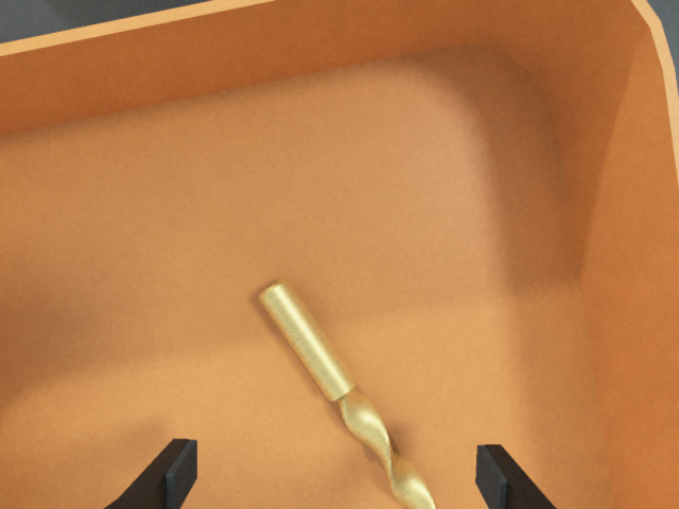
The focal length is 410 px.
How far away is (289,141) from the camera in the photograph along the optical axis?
13.9 centimetres

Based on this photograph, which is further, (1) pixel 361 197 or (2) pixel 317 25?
(1) pixel 361 197

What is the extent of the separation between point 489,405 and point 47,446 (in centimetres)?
15.9

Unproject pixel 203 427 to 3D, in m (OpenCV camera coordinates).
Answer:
(-0.049, 0.062, 0.146)

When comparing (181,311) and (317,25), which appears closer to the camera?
(317,25)

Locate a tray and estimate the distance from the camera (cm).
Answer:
(388, 217), 14.1 cm

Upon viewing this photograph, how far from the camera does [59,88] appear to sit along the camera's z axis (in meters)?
0.114

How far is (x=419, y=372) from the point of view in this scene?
14.4 cm

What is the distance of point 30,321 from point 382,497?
14.0 centimetres

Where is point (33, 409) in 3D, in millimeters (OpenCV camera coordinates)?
(-110, 56, 146)

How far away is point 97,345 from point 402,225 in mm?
115

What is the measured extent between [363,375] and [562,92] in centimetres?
11.4

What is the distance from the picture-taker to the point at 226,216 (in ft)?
0.462

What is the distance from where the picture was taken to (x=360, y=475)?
0.147 m

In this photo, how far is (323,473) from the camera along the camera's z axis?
0.147 metres

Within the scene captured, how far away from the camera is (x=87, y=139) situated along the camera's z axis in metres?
0.139

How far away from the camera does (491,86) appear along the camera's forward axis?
0.451ft
